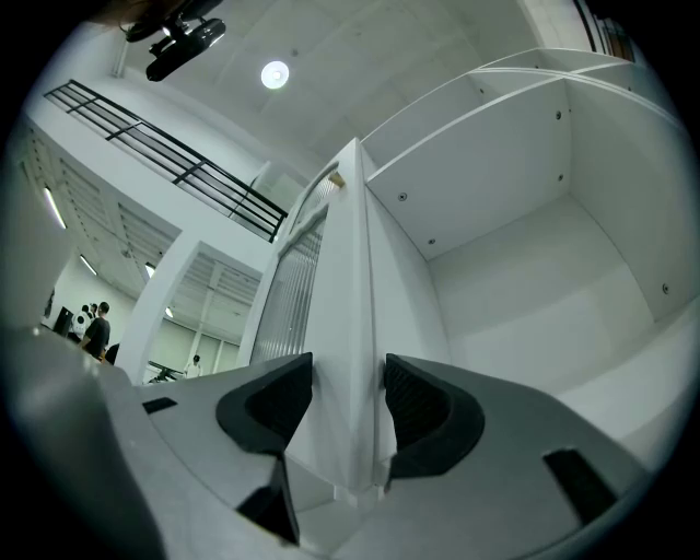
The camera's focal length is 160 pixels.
### Which sits closer to the camera, the spot at pixel (254, 177) or the spot at pixel (366, 256), in this frame?
the spot at pixel (366, 256)

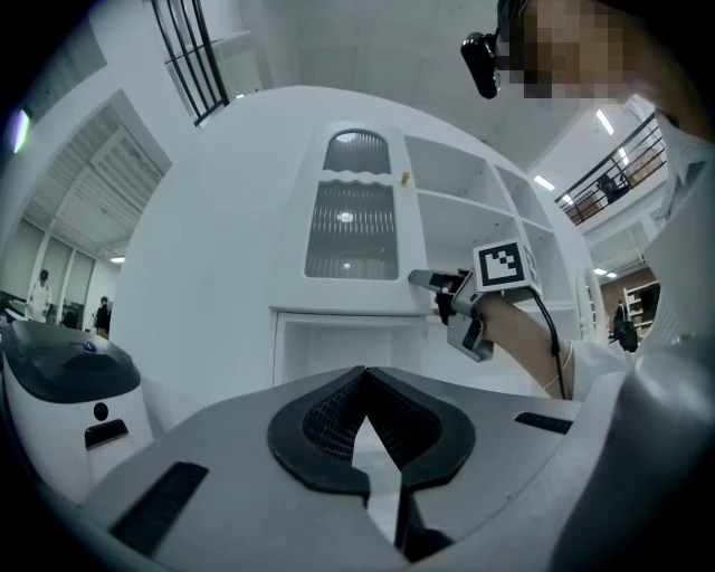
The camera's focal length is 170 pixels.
### Which sits closer to the camera, the spot at pixel (401, 397) or the spot at pixel (440, 297), in this frame?
the spot at pixel (401, 397)

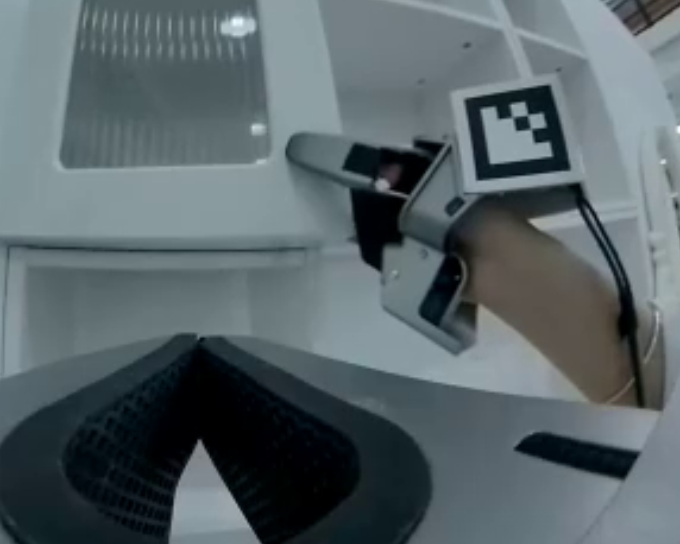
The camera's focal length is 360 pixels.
### Which sits closer to the camera, the spot at pixel (374, 165) or the spot at pixel (381, 36), in this frame?
the spot at pixel (374, 165)

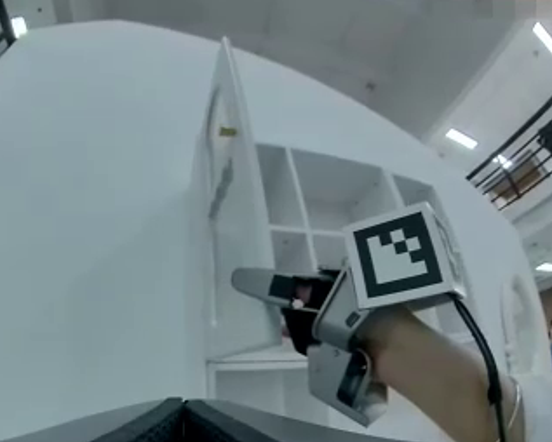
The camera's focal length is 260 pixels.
### Which sits closer to the camera, the spot at pixel (101, 213) or the spot at pixel (108, 343), in this frame?
the spot at pixel (108, 343)

